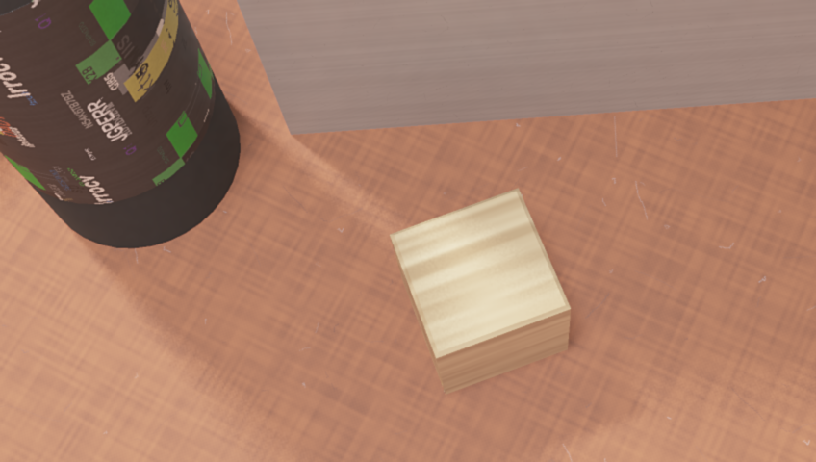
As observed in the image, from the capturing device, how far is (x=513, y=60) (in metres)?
0.411

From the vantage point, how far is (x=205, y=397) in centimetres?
41.9

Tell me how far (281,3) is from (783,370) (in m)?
0.203

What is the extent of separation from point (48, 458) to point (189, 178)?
0.107 metres

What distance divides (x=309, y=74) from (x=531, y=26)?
0.258 feet

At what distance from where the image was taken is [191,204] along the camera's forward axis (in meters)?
0.432

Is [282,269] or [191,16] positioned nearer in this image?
[282,269]

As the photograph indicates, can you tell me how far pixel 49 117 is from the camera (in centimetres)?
35.3

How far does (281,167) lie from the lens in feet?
1.481

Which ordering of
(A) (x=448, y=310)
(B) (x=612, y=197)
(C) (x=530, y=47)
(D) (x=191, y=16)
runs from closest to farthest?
(A) (x=448, y=310) < (C) (x=530, y=47) < (B) (x=612, y=197) < (D) (x=191, y=16)

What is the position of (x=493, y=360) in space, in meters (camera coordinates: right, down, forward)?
(0.028, 0.042, 0.394)

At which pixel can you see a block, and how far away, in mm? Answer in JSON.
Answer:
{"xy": [483, 290], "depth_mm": 378}

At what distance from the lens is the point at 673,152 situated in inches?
17.26

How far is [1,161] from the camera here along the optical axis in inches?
18.28

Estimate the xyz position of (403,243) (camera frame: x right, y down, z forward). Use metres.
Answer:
(-0.001, 0.004, 0.386)

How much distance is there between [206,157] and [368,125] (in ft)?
0.210

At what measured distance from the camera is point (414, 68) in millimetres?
415
